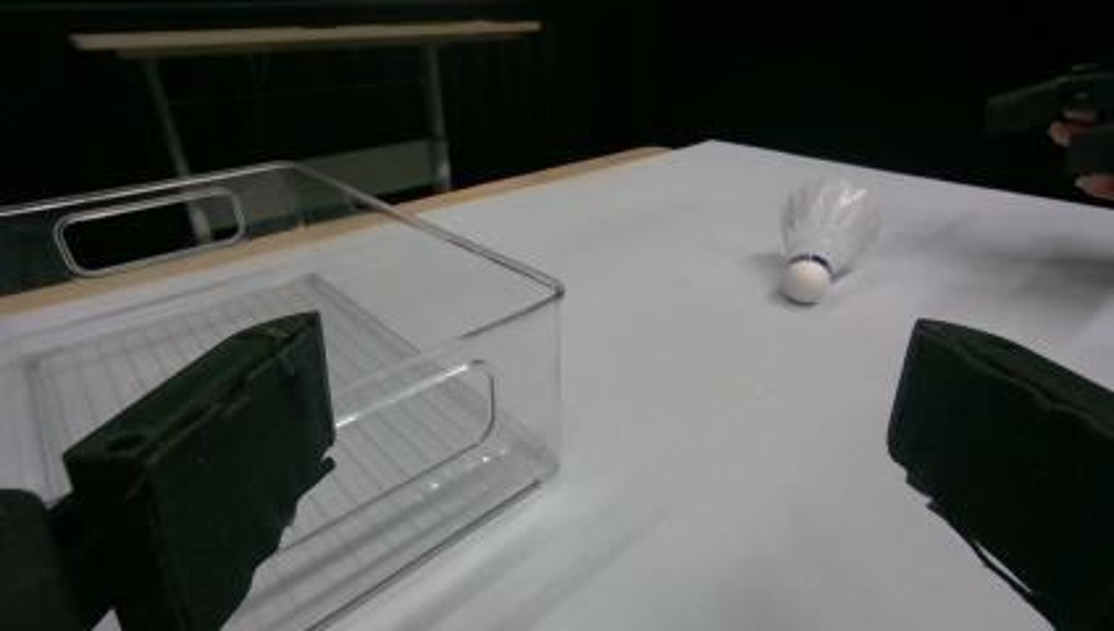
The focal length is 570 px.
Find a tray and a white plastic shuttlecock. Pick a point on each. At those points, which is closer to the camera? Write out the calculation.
Tray: at (440, 308), depth ≈ 25.7 cm
White plastic shuttlecock: at (828, 211), depth ≈ 35.1 cm
Comparison: 25.7 < 35.1
Answer: tray
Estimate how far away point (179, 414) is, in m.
0.063
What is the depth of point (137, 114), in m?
1.425
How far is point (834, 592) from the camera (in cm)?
17.2
